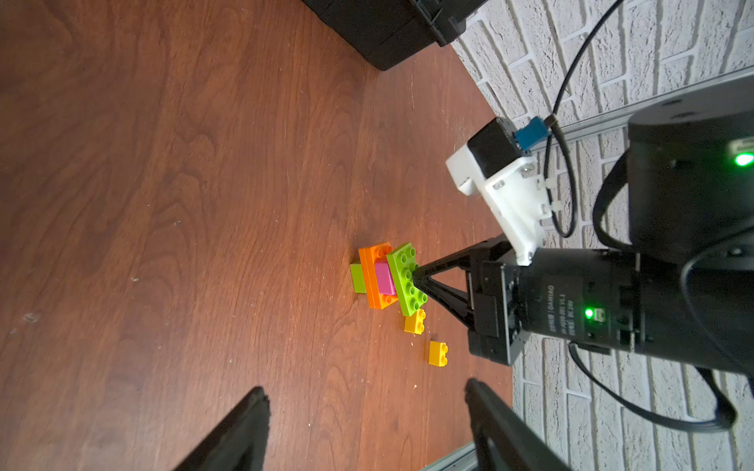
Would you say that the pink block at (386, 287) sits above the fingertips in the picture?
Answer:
yep
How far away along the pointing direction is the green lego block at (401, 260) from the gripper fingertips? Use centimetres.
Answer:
approximately 17.0 cm
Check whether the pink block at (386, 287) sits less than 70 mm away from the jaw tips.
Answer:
nope
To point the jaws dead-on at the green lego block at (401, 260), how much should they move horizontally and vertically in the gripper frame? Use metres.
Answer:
right: 0.031 m, down: 0.049 m
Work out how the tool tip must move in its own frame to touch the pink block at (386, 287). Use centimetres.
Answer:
right: 1.5 cm, down: 7.8 cm, forward: 16.8 cm
